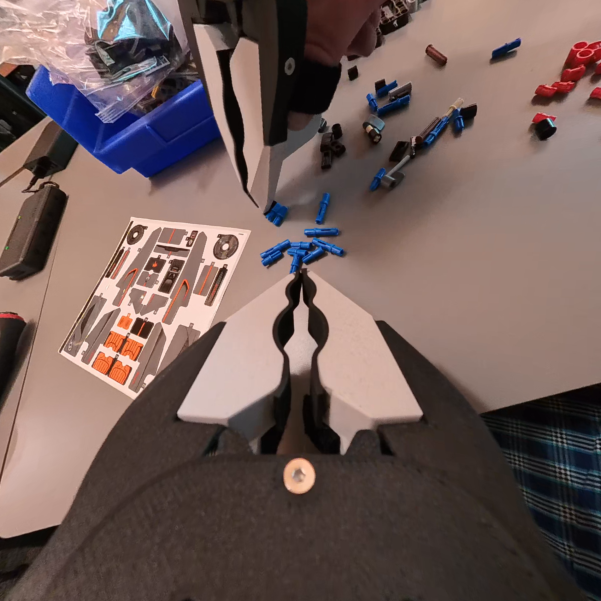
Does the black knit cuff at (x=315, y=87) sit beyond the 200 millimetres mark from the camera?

No

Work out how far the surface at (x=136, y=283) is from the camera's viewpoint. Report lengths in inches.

~9.3 inches

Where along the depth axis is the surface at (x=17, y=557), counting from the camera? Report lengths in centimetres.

~108.6 centimetres

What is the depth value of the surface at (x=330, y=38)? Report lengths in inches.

~4.8 inches

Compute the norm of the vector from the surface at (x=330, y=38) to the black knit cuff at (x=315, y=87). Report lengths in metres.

~0.020 metres

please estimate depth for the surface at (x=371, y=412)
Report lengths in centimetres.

~6.5 centimetres

